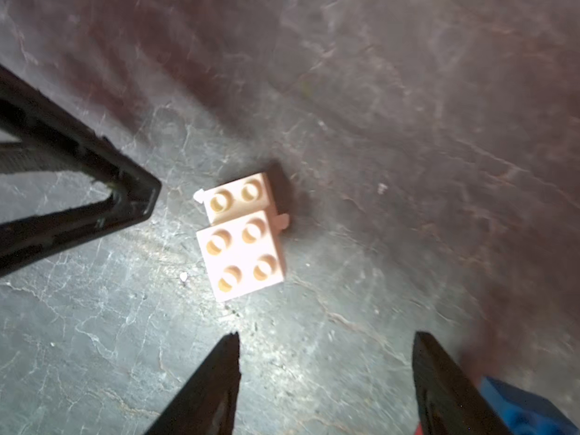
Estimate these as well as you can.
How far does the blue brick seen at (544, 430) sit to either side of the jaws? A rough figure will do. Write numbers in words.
right nine centimetres
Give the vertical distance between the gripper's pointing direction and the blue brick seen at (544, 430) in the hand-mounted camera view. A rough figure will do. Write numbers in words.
down five centimetres
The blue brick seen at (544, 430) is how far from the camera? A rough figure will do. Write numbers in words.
twelve centimetres
